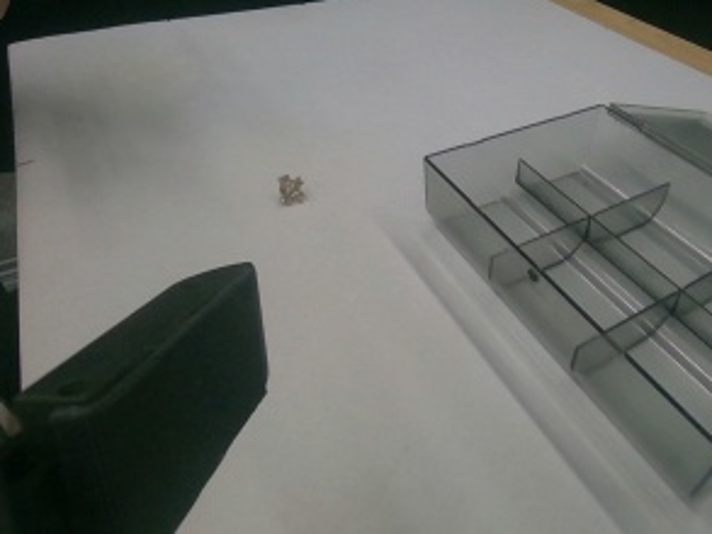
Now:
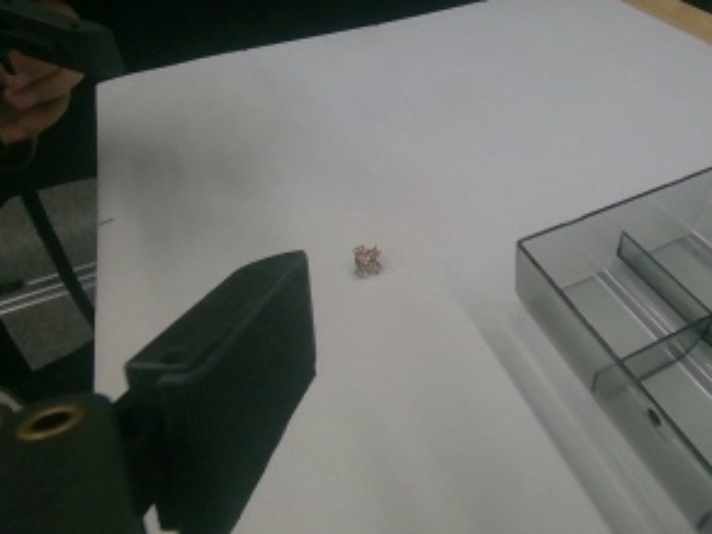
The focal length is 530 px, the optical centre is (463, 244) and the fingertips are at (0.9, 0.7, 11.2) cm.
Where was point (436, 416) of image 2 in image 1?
[353, 308]
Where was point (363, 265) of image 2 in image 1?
[287, 193]
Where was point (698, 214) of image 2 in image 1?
[587, 150]
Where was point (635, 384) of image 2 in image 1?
[521, 255]
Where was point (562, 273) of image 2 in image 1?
[467, 188]
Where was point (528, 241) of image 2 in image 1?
[434, 157]
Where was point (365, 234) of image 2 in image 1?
[289, 170]
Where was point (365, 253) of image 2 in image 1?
[289, 182]
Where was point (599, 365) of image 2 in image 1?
[495, 250]
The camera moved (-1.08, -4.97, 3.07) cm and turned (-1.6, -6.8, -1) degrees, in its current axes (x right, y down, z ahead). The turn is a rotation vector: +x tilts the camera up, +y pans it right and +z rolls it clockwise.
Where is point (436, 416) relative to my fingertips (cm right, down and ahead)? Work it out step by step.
Match in image 1: (353, 308)
Lens distortion: small
Corrected for the turn = (353, 308) rotated by (1.6, 6.8, 1) degrees = (417, 291)
Parallax in y = 291 − 416 = -125 px
Pixels from centre = 291 − 244 = 47 px
Depth = (focal length × move down − pixels from centre × move ahead) / parallax = (530 × (-4.97) − 47 × 3.07) / (-125) = (-2634.1 − 144.29) / (-125) = -2778.39 / (-125) = 22.2 cm
Right of the camera = (x − centre x) × depth / focal length = (436 − 463) × 22.2 / 530 = -1.1 cm
Down from the camera = (y − centre y) × depth / focal length = (416 − 244) × 22.2 / 530 = 7.2 cm
Offset = (right, down, depth) − fingertips = (-1.1, 7.2, 22.2) − (0.9, 0.7, 11.2) = (-2.0, 6.5, 11.0) cm
Is that point where the fingertips would close? no
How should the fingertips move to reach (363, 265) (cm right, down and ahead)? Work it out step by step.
Match in image 1: (287, 193)
Lens distortion: small
Corrected for the turn = (287, 193) rotated by (1.6, 6.8, 1) degrees = (355, 177)
Parallax in y = 177 − 265 = -88 px
Pixels from centre = 177 − 244 = -67 px
Depth = (focal length × move down − pixels from centre × move ahead) / parallax = (530 × (-4.97) − (-67) × 3.07) / (-88) = (-2634.1 − (-205.69)) / (-88) = -2428.41 / (-88) = 27.6 cm
Right of the camera = (x − centre x) × depth / focal length = (363 − 463) × 27.6 / 530 = -5.2 cm
Down from the camera = (y − centre y) × depth / focal length = (265 − 244) × 27.6 / 530 = 1.1 cm
Offset = (right, down, depth) − fingertips = (-5.2, 1.1, 27.6) − (0.9, 0.7, 11.2) = (-6.1, 0.4, 16.4) cm
Is that point where the fingertips would close? no
